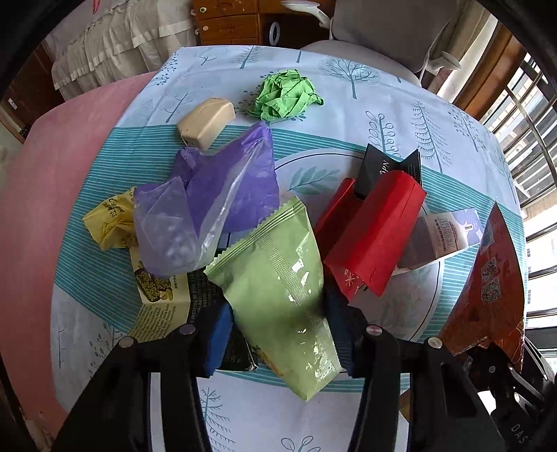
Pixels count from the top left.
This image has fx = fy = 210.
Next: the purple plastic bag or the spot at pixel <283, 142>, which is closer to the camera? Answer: purple plastic bag
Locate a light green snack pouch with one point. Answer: <278, 278>
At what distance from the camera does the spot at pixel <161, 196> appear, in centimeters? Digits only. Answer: 8.2
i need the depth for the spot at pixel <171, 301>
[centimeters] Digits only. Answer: 13.2
